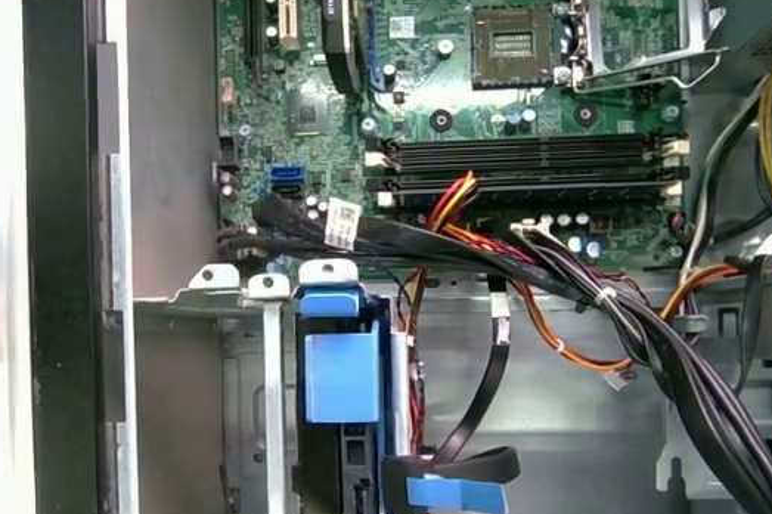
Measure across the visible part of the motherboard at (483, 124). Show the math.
True size: about 24.3 cm
Endpoints: (219, 124), (682, 124)
Apparent size = 682 - 219 = 463 px
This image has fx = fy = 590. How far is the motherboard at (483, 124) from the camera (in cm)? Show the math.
Depth = focal length * true size / apparent size = 590 * 24.3 / 463 = 31.0 cm
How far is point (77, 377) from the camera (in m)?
0.16
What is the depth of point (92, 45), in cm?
16.2
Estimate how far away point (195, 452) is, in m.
0.28
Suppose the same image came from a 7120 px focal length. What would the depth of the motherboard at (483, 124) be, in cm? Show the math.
Depth = focal length * true size / apparent size = 7120 * 24.3 / 463 = 373.7 cm
